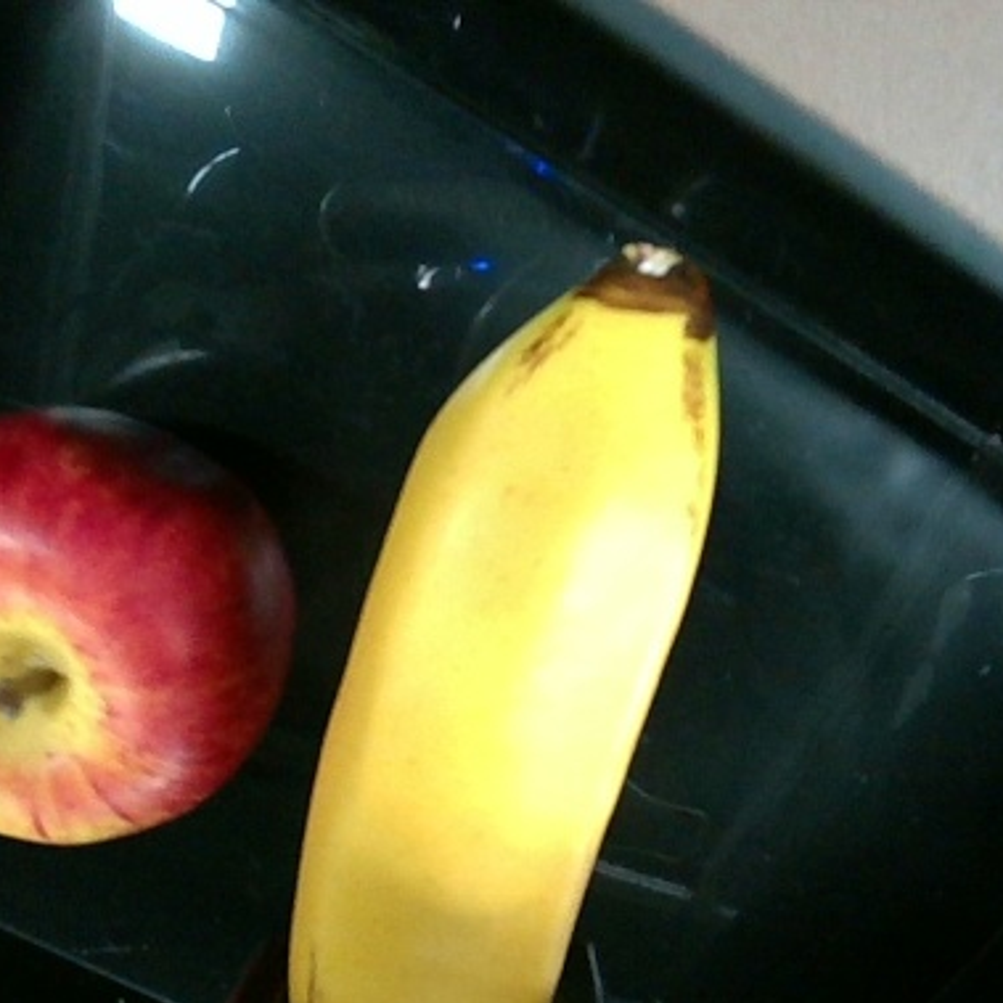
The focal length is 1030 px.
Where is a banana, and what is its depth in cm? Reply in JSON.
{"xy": [535, 570], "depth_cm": 11.5}
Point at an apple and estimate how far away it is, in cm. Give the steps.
Pixel: (64, 607)
Edge pixels: (62, 411), (62, 842)
Apparent span = 842 - 411 = 431 px
Physical span: about 7.0 cm
Depth = focal length * physical span / apparent span = 1030 * 7.0 / 431 = 16.7 cm
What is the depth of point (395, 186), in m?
0.188
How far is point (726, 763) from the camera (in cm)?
23.1
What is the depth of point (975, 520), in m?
0.208
